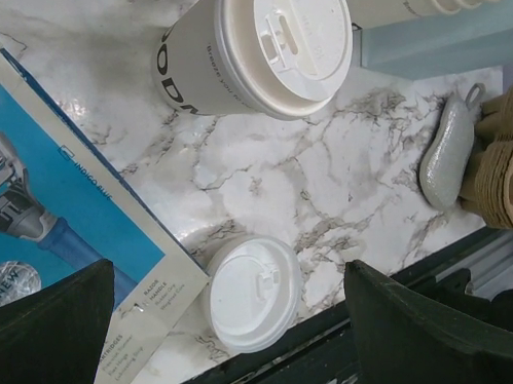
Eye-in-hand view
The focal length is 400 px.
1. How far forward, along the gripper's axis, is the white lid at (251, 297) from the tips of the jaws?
7.9 cm
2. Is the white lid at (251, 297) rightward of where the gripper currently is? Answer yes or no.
Yes
